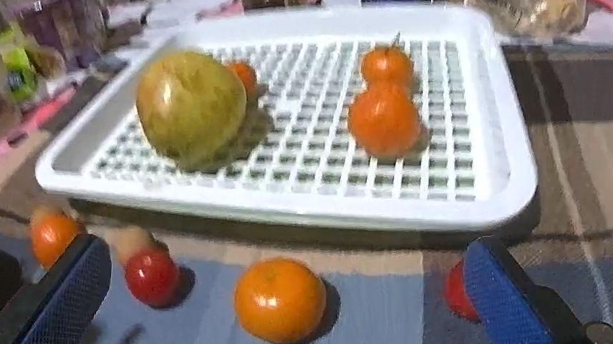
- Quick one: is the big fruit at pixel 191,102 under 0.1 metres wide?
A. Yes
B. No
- A.
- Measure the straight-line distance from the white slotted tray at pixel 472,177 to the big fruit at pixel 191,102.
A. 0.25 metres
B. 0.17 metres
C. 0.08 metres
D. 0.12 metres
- B.
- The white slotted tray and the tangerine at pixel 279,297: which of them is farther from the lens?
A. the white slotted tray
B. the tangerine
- A.
